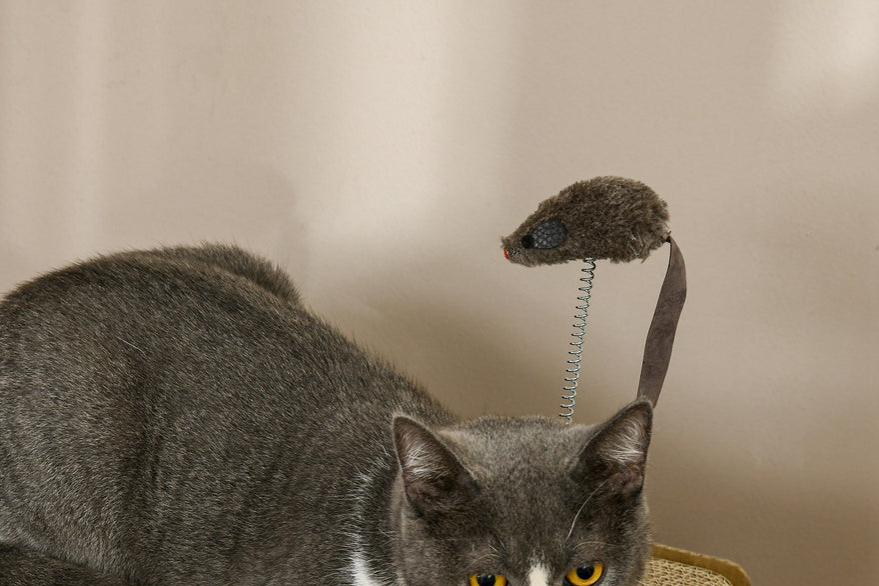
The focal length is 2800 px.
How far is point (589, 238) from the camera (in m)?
1.416
